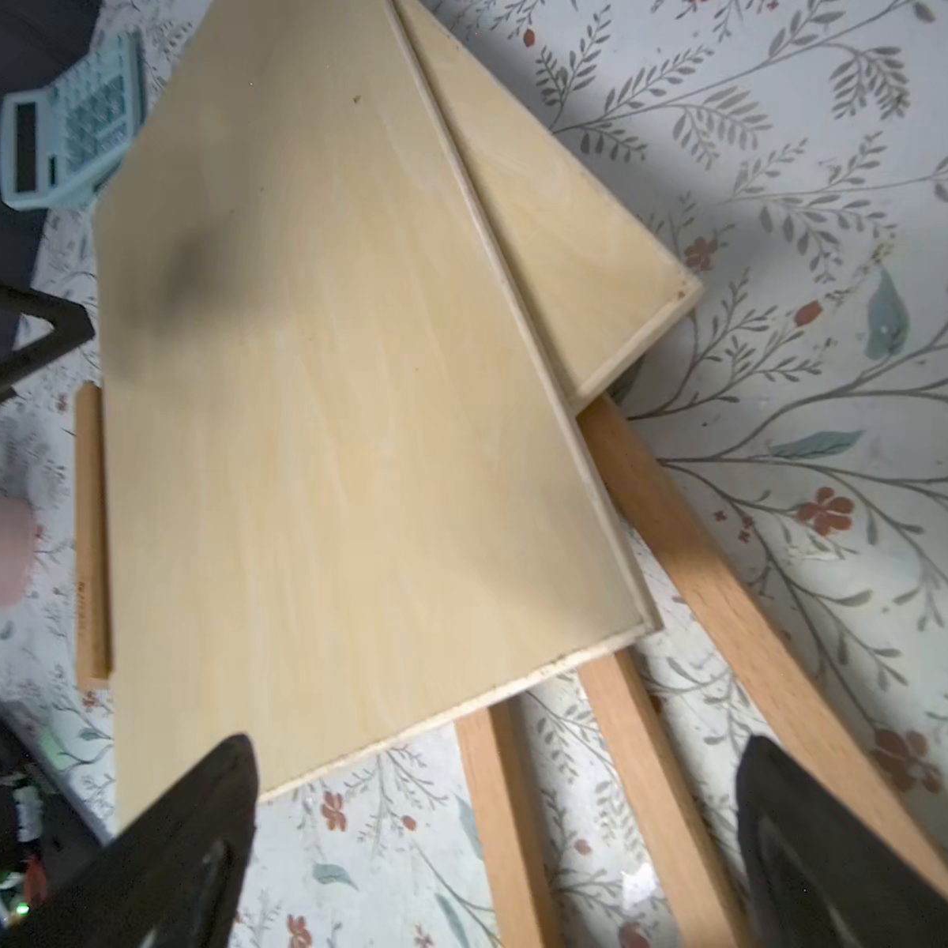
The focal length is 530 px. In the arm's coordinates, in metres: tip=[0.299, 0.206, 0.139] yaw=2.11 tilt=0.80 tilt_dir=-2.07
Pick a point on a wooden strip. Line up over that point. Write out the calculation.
Wooden strip: pixel (502, 788)
Spot straight below the gripper: (661, 667)
Gap right in the picture ~ -0.059 m
Gap up in the picture ~ -0.044 m
Picture right, in the arm's axes = (cos(yaw), sin(yaw)) = (cos(2.11), sin(2.11)) = (-0.513, 0.858)
Picture up, in the arm's axes = (-sin(yaw), cos(yaw)) = (-0.858, -0.513)
Move = gap right * picture right + gap up * picture up = -0.059 * (-0.513, 0.858) + (-0.044) * (-0.858, -0.513) = (0.068, -0.028) m
Target = tip + move = (0.299, 0.206) + (0.068, -0.028) = (0.367, 0.178) m
Length of the move = sqrt(0.068**2 + (-0.028)**2) = 0.074 m
Lined up to begin with (within 0.02 m)? 0.074 >= 0.02, so no
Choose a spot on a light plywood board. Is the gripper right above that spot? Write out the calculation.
Light plywood board: pixel (370, 558)
Spot straight below the gripper: (661, 667)
Gap right in the picture ~ -0.091 m
Gap up in the picture ~ 0.038 m
Picture right, in the arm's axes = (cos(yaw), sin(yaw)) = (cos(2.11), sin(2.11)) = (-0.513, 0.858)
Picture up, in the arm's axes = (-sin(yaw), cos(yaw)) = (-0.858, -0.513)
Move = gap right * picture right + gap up * picture up = -0.091 * (-0.513, 0.858) + 0.038 * (-0.858, -0.513) = (0.014, -0.098) m
Target = tip + move = (0.299, 0.206) + (0.014, -0.098) = (0.313, 0.108) m
Length of the move = sqrt(0.014**2 + (-0.098)**2) = 0.099 m
Lined up (within 0.02 m)? 0.099 >= 0.02, so no
